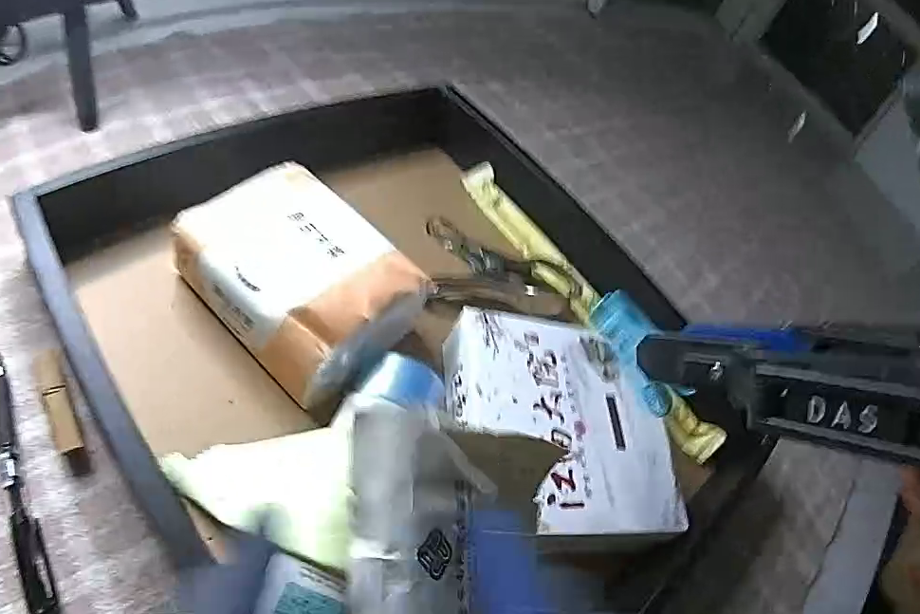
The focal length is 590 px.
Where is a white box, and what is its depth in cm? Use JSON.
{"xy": [515, 374], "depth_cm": 28.8}
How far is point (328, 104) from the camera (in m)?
0.354
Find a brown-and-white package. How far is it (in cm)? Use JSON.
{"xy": [278, 253], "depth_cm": 27.5}
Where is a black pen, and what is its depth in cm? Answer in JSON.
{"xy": [36, 575], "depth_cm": 20.8}
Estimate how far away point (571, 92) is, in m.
0.564
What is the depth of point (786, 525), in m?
0.343
